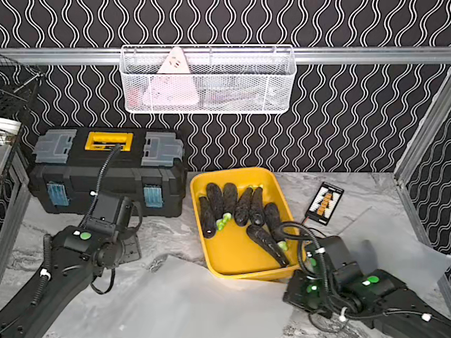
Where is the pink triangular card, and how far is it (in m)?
(174, 85), 0.880 m
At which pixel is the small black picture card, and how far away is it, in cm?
(324, 204), 113.2 cm
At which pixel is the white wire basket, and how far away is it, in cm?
(172, 78), 93.7 cm
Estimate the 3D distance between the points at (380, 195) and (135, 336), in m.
0.83
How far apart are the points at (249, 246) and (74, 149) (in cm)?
53.2
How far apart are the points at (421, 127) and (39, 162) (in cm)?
105.5
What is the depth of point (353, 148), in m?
1.19
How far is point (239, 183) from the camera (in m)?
1.17
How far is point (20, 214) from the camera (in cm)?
115.2
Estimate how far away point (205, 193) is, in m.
1.15
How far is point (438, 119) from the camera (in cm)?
107.5
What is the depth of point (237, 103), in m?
0.92
